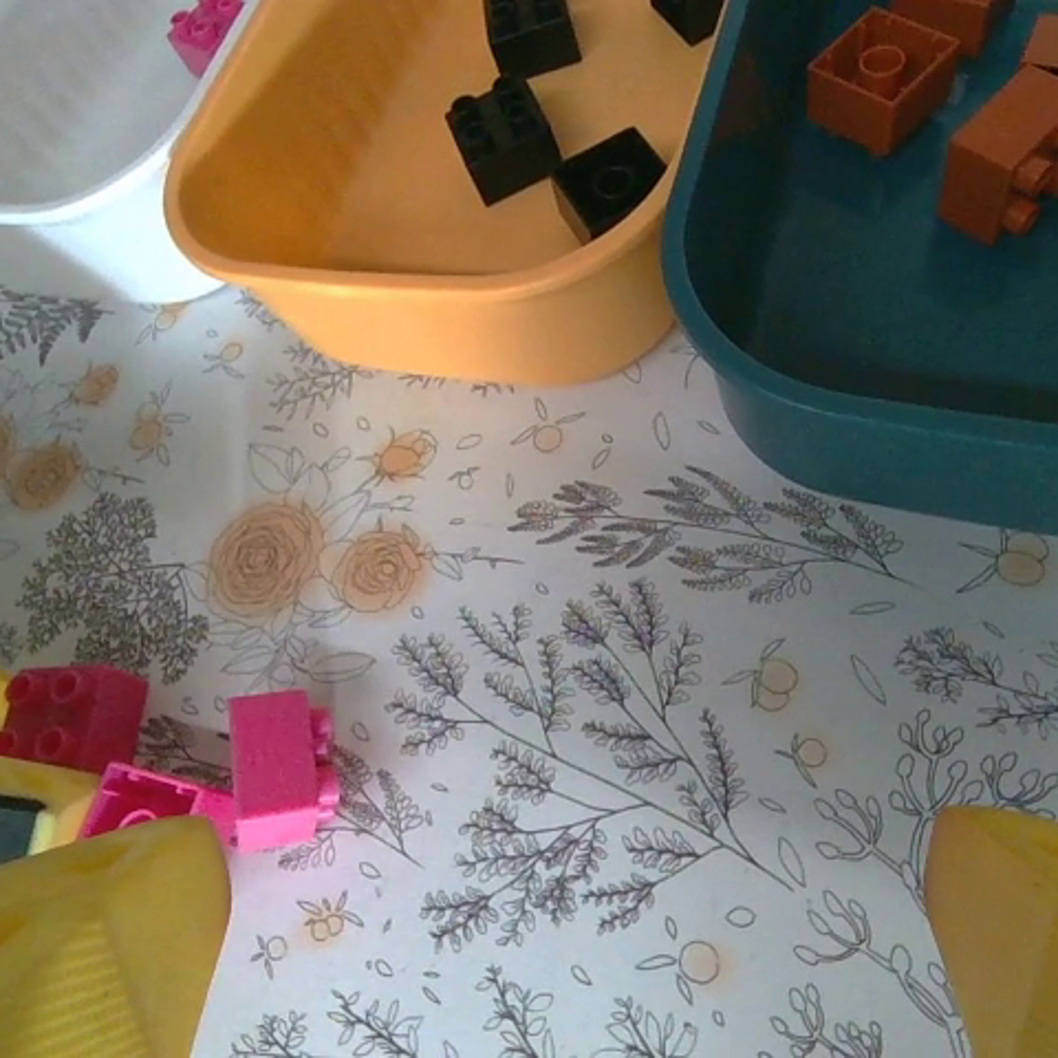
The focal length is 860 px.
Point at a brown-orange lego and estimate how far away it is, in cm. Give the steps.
Pixel: (884, 76)
Opposite edges: (827, 50), (936, 108)
Apparent size = sqrt((936 - 827)**2 + (108 - 50)**2) = 123 px
Real size ~ 3.8 cm
Depth = focal length * real size / apparent size = 860 * 3.8 / 123 = 26.6 cm
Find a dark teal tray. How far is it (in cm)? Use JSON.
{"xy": [1056, 380], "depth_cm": 22.8}
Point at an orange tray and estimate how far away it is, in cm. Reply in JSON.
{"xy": [322, 192], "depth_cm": 31.3}
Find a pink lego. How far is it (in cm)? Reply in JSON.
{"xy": [71, 717], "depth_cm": 24.1}
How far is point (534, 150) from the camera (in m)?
0.292
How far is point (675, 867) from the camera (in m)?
0.205
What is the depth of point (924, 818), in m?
0.197
